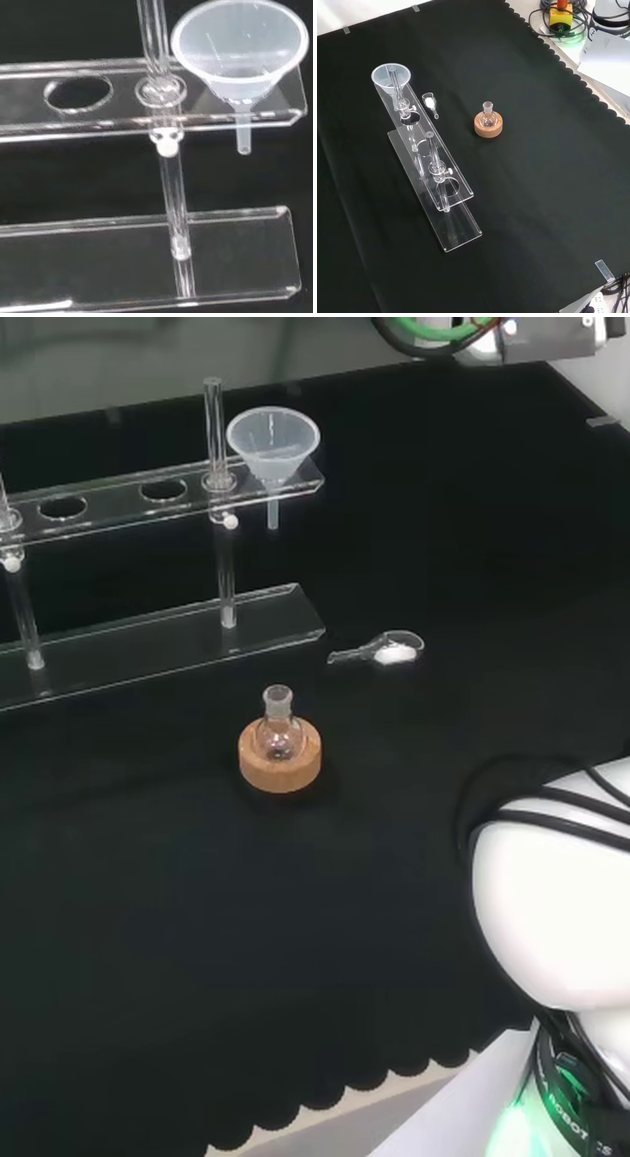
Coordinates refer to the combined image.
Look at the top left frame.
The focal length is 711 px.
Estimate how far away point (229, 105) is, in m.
0.48
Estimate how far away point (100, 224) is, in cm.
64.9
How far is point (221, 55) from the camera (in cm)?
50.0
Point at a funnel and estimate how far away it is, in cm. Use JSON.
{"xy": [241, 53], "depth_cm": 50.3}
